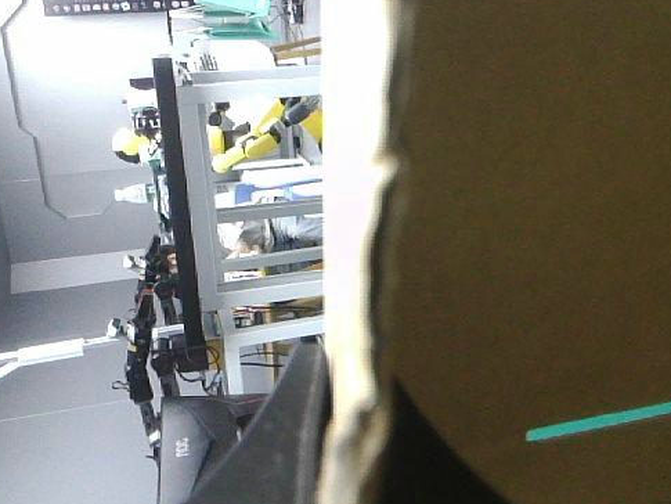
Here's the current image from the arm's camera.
How far does the point at (172, 387) lie from the point of view of this shot?
1.99 m
distance from camera to the point at (57, 64)?
4.96 m
Compare the depth of the point at (112, 87) and the point at (253, 22); which is closer to the camera?
the point at (253, 22)
